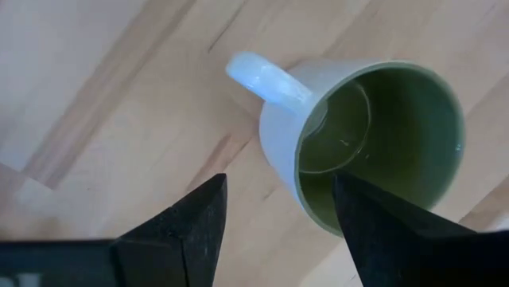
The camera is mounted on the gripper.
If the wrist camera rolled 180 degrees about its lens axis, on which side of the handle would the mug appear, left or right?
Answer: left
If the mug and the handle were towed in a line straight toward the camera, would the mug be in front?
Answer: no
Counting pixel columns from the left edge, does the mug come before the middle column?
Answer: no
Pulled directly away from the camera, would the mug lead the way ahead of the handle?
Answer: yes
